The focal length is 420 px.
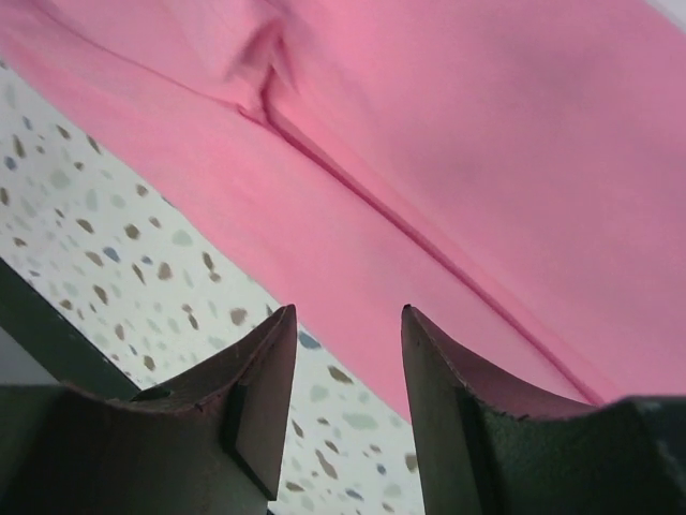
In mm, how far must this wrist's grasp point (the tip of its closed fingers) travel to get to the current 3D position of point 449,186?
91

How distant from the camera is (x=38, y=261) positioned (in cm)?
40.7

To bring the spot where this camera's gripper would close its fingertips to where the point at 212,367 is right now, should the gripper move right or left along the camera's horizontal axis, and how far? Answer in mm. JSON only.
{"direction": "left", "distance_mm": 28}

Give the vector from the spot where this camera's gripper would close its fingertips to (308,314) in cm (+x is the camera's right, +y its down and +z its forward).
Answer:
(-2.7, 1.6, 13.1)

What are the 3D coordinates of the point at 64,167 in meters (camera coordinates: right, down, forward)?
(-0.226, -0.076, 0.328)

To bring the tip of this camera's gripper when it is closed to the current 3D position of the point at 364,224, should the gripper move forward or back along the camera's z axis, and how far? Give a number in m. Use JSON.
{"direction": "forward", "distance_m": 0.083}

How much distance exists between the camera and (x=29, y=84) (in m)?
0.30

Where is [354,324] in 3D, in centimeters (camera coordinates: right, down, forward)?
(0.2, 3.8, 26.7)

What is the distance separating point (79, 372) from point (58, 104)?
0.984ft

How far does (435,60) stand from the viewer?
0.597 feet

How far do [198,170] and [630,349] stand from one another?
260mm

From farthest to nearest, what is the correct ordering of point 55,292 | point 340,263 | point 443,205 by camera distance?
point 55,292 → point 340,263 → point 443,205

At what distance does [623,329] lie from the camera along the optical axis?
196 millimetres

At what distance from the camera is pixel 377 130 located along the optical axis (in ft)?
0.68

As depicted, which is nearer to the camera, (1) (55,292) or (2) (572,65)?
(2) (572,65)

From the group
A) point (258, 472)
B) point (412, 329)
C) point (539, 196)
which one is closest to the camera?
point (258, 472)

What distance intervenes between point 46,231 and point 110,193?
11.5 cm

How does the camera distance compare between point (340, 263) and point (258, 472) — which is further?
point (340, 263)

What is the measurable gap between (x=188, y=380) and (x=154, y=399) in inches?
0.59

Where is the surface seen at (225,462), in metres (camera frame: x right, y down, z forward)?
(-0.020, 0.032, 0.068)

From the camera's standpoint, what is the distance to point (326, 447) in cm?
33.4

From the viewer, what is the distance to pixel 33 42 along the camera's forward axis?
28.2 centimetres

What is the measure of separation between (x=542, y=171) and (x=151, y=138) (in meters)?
0.24

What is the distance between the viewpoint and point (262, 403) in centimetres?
9.3

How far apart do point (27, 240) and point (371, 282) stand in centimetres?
35.9

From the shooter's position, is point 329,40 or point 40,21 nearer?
point 329,40

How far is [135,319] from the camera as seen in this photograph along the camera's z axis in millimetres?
376
